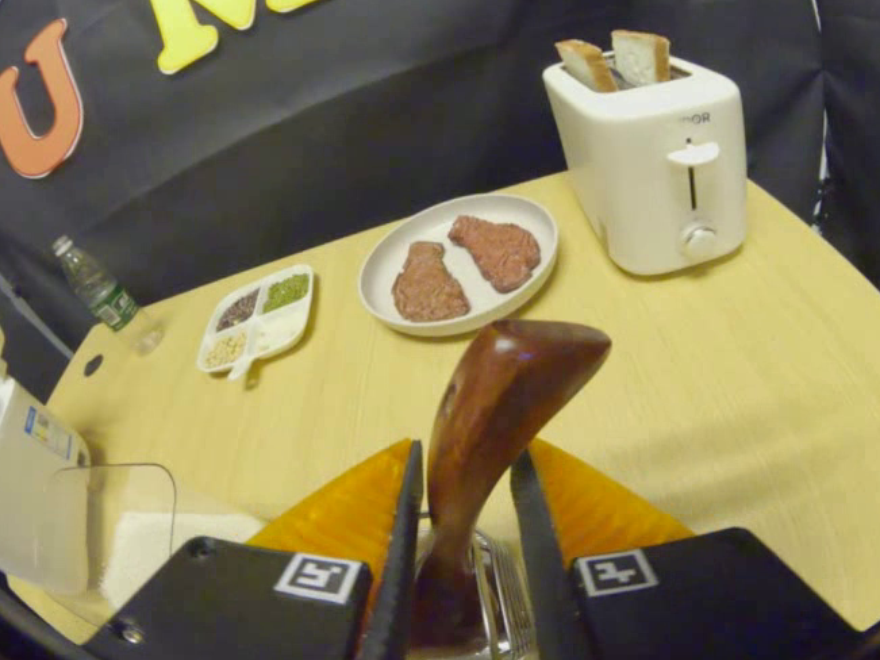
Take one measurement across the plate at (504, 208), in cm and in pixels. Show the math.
True size ≈ 20.5 cm
Edge pixels: (364, 305), (555, 225)
Apparent size = √((555 − 364)² + (305 − 225)²) = 207 px
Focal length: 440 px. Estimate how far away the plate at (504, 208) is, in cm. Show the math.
Depth = focal length × true size ÷ apparent size = 440 × 20.5 ÷ 207 = 43.6 cm
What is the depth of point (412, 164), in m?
0.633
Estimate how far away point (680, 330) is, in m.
0.286
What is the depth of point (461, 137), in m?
0.613
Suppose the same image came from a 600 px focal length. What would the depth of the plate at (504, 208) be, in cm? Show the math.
Depth = focal length × true size ÷ apparent size = 600 × 20.5 ÷ 207 = 59.4 cm
